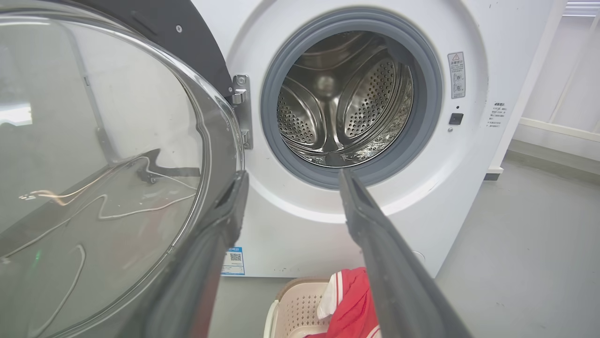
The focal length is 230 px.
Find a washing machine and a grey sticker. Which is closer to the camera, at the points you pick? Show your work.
Washing machine: pixel (167, 94), depth ≈ 24.6 cm
Grey sticker: pixel (455, 57), depth ≈ 39.1 cm
Comparison: 24.6 < 39.1
Closer to the camera: washing machine
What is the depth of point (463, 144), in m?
0.455
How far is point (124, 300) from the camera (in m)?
0.264
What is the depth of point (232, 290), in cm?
62.0
